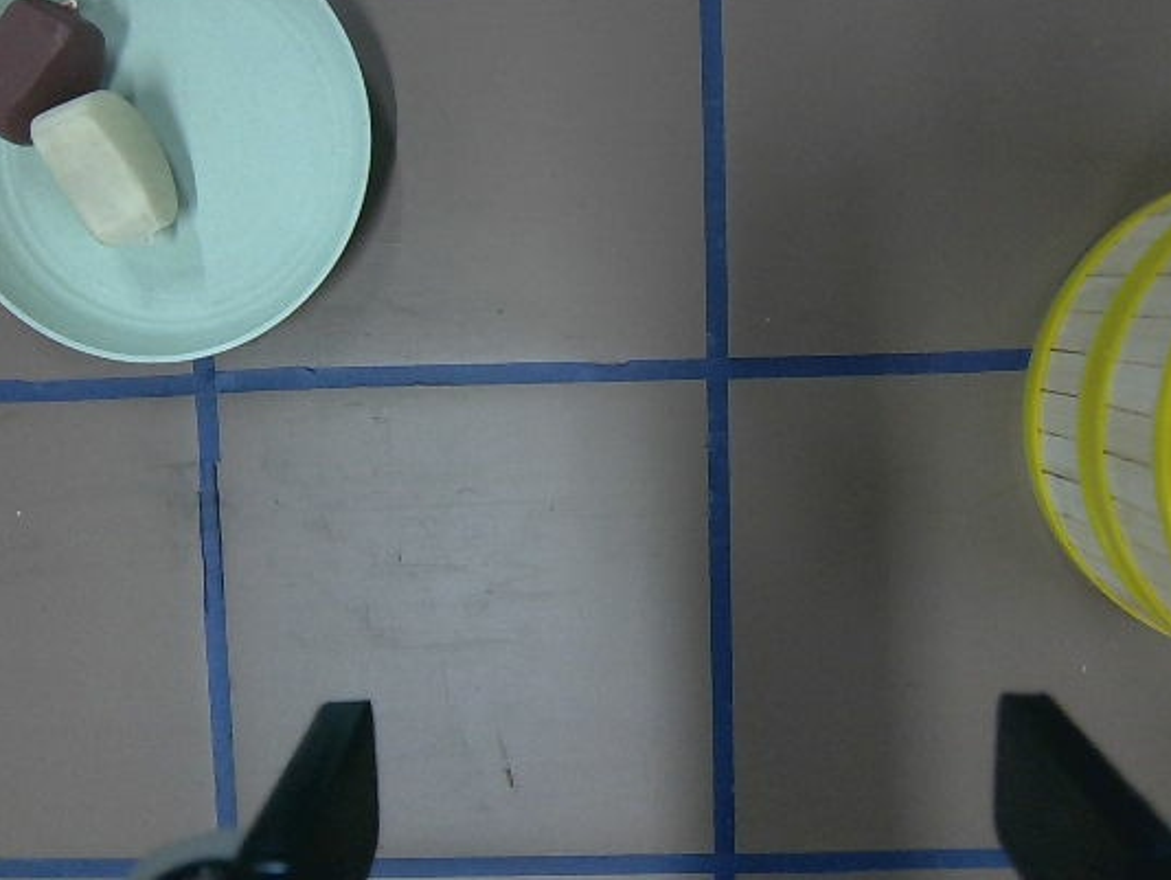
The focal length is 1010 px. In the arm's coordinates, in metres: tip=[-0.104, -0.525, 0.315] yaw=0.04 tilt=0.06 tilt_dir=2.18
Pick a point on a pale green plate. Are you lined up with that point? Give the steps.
Pale green plate: pixel (226, 47)
Spot straight below the gripper: (648, 440)
Offset right in the image ≈ -0.193 m
Offset up in the image ≈ 0.183 m
Image right, in the arm's axes = (cos(yaw), sin(yaw)) = (cos(0.04), sin(0.04)) = (0.999, 0.040)
Image up, in the arm's axes = (-sin(yaw), cos(yaw)) = (-0.040, 0.999)
Move = offset right × image right + offset up × image up = -0.193 × (0.999, 0.040) + 0.183 × (-0.040, 0.999) = (-0.200, 0.175) m
Goal = tip + move = (-0.104, -0.525) + (-0.200, 0.175) = (-0.304, -0.350) m
Length of the move = √((-0.200)² + 0.175²) = 0.266 m
Lined up (within 0.02 m)? 0.266 ≥ 0.02, so no
